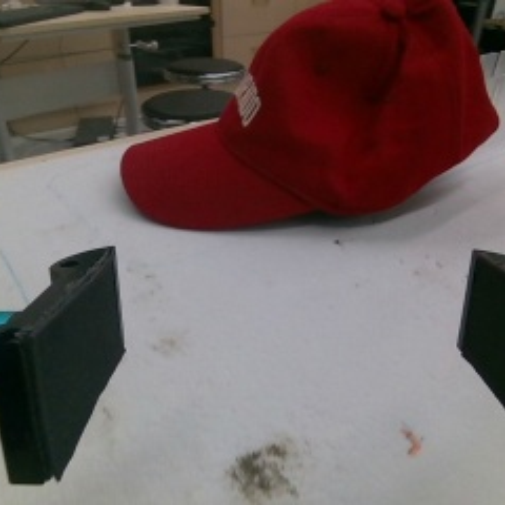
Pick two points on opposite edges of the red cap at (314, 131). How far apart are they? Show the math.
True size ~ 23.4 cm
Endpoints: (173, 227), (466, 28)
Size in the image = sqrt((466 - 173)**2 + (227 - 28)**2) = 354 px
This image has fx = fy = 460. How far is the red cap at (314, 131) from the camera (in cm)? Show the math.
Distance from the camera = focal length * true size / size in the image = 460 * 23.4 / 354 = 30.4 cm
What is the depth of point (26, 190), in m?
0.350
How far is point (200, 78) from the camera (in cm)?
168.5
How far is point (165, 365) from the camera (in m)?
0.199
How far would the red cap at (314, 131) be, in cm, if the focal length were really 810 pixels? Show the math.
Distance from the camera = focal length * true size / size in the image = 810 * 23.4 / 354 = 53.5 cm
